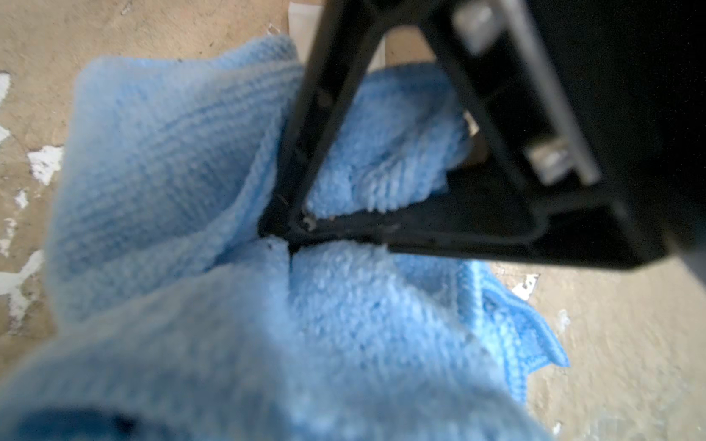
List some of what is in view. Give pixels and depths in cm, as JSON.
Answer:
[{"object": "toothpaste tube", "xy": [301, 15], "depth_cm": 14.7}]

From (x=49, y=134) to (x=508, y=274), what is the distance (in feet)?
0.66

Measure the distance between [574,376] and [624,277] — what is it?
5.2 centimetres

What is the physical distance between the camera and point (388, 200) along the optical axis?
0.06 meters

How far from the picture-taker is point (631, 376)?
0.12 metres

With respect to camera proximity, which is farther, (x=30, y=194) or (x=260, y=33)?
(x=260, y=33)

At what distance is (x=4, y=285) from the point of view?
0.10 metres

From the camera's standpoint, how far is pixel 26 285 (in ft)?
0.32

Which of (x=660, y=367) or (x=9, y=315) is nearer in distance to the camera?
(x=9, y=315)

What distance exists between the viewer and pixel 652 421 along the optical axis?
12.2 centimetres

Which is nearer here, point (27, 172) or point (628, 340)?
point (27, 172)

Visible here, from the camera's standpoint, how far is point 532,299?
127 millimetres

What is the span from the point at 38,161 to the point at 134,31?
0.228 feet

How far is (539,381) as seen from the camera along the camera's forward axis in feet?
0.39

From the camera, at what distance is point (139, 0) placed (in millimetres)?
135

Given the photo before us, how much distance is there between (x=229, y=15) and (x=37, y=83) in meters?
0.09

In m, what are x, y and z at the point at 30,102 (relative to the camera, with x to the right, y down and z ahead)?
(-0.136, -0.047, 0.114)

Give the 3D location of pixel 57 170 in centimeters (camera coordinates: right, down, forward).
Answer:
(-11.9, -1.9, 10.9)
